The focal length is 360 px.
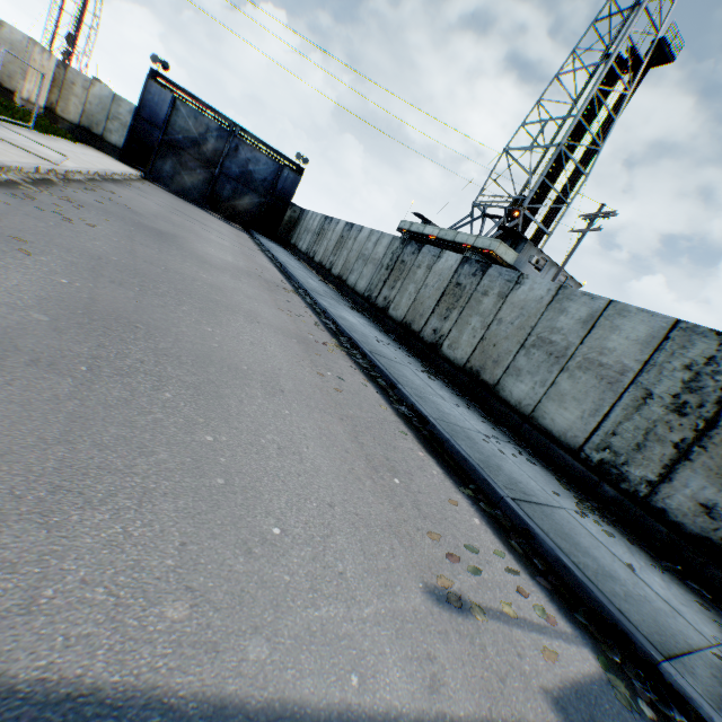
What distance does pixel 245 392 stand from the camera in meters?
4.08

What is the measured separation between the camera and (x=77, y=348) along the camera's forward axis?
324cm

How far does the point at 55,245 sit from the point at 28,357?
3.44 metres

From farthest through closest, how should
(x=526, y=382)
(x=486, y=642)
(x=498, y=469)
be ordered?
1. (x=526, y=382)
2. (x=498, y=469)
3. (x=486, y=642)

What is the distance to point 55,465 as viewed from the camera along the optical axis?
6.89 feet

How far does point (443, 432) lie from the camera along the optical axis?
5.74 metres

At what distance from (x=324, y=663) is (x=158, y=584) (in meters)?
0.93

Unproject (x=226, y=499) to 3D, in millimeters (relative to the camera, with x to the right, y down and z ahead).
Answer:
(-939, 963, 2516)

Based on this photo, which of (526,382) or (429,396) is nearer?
(429,396)

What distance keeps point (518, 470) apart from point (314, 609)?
15.6 feet

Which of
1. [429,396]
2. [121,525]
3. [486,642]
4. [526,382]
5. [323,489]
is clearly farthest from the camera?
[526,382]

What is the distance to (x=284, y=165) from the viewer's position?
2780 centimetres

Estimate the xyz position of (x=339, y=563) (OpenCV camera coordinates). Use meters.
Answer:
(-0.15, 1.40, 2.50)

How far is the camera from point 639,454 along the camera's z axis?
238 inches

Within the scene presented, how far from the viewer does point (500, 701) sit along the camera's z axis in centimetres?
216

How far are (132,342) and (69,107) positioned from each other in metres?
28.6

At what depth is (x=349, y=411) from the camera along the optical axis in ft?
16.8

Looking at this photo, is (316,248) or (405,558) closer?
(405,558)

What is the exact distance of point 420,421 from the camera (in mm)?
6176

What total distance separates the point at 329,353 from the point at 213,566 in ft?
18.2

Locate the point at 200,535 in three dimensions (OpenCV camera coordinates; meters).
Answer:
(-0.96, 1.04, 2.16)

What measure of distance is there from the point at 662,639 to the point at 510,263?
22.8 meters

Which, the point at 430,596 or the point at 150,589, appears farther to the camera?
the point at 430,596
